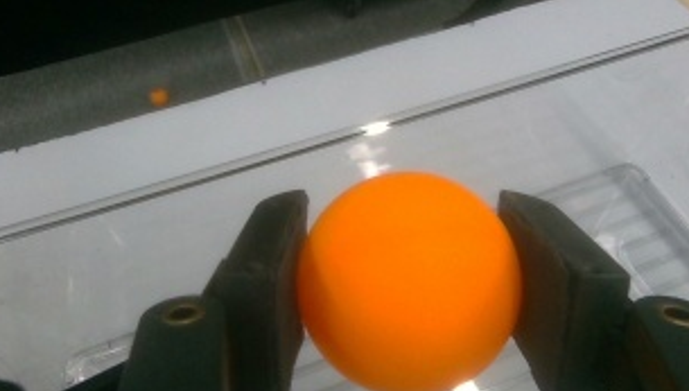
**I'm checking: the small orange ball seen at (x=159, y=96) further than 200 cm from the camera? Return a boolean.**
false

**Point (x=430, y=96) is it farther from camera than point (x=529, y=290)? Return a boolean.**
true

**what is distance of point (x=82, y=102) to the camera**
120.4 cm

**Estimate how far point (x=529, y=290) lies from the small orange ball seen at (x=159, y=96) in the physical scene.**
125.2 cm

